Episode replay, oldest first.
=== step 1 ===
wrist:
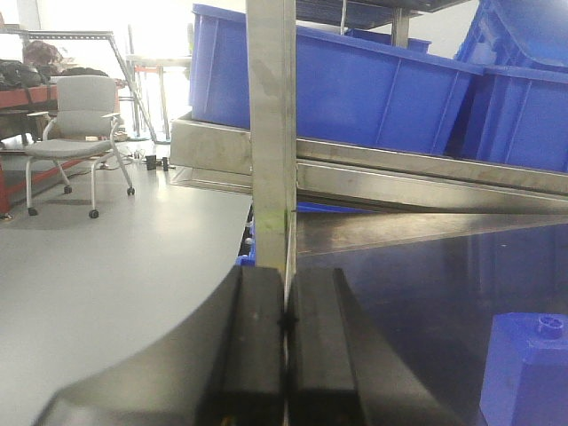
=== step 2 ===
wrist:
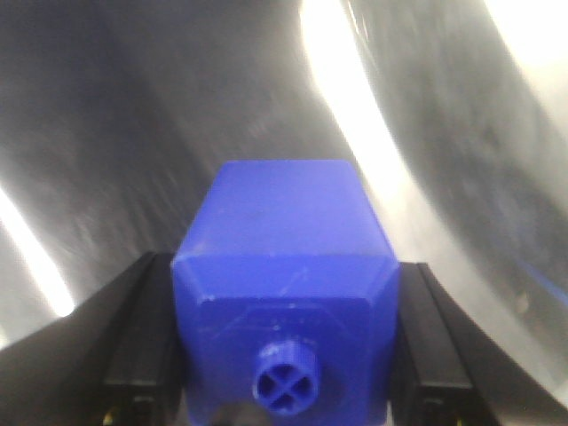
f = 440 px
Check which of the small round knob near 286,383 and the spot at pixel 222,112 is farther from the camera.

The spot at pixel 222,112

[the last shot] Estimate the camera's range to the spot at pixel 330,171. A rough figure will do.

0.13 meters

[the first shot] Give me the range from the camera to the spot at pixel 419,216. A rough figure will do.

0.62 meters

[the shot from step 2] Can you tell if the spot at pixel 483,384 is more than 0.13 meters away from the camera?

No

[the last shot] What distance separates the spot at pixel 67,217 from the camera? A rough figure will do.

0.26 meters

